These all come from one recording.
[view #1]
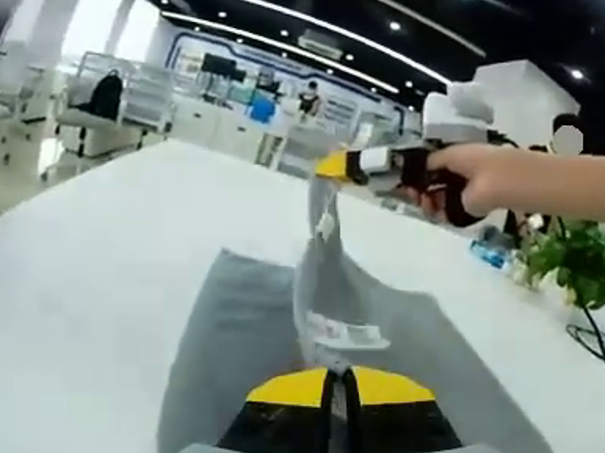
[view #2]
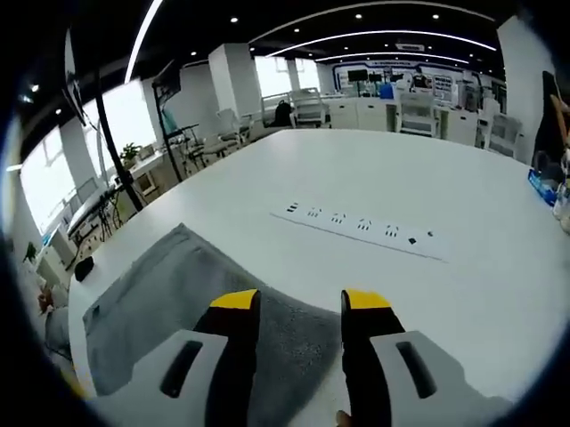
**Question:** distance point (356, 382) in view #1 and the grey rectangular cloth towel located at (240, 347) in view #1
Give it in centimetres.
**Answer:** About 22.6 centimeters.

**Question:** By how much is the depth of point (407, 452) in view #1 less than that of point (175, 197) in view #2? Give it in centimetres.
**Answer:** 42.0 centimeters.

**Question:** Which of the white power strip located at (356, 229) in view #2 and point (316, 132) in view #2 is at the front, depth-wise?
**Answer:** The white power strip located at (356, 229) in view #2.

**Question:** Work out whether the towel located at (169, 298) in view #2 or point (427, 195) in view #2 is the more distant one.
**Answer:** Point (427, 195) in view #2.

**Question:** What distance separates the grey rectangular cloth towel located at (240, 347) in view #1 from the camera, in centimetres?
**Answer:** About 30.0 centimeters.

